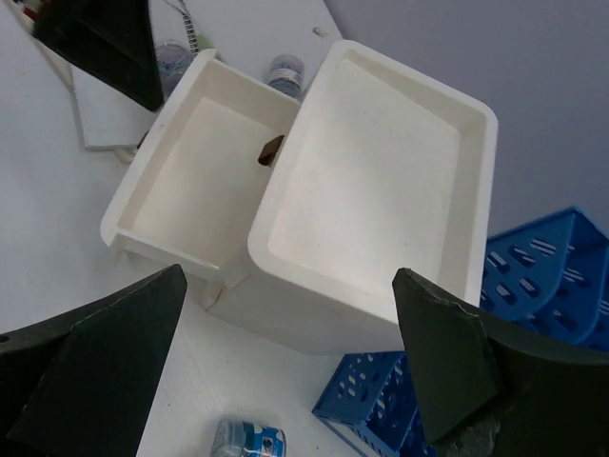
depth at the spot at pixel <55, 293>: 0.43 metres
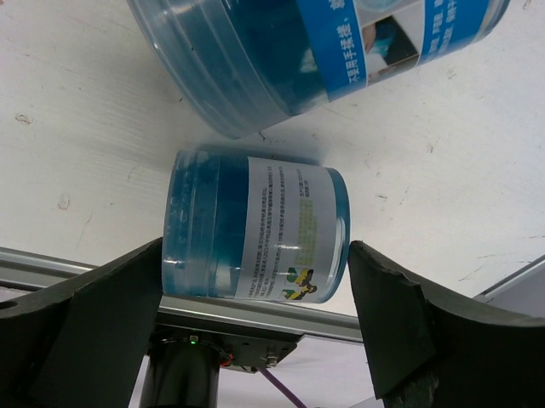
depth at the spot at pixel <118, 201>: 0.18 metres
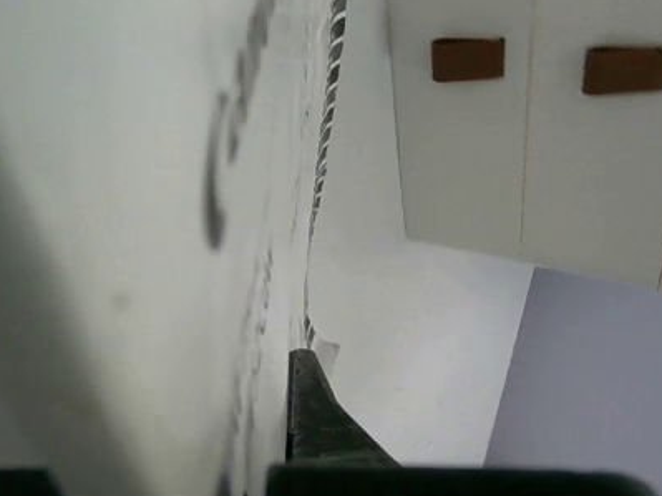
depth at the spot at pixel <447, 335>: 0.56 metres
